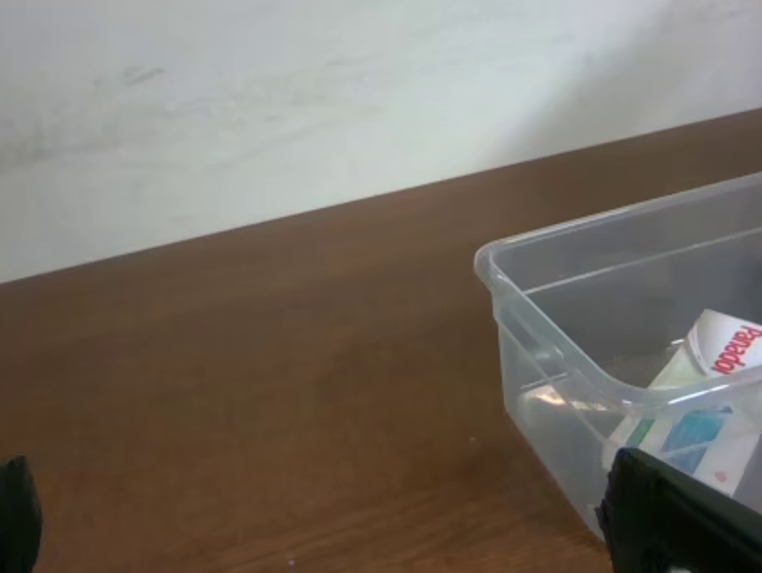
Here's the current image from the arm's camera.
Question: How far does the hand have to reach forward to get level with the container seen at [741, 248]?
Answer: 238 millimetres

Question: Measure the sideways offset of the container from the jaws.
Answer: 239 millimetres right

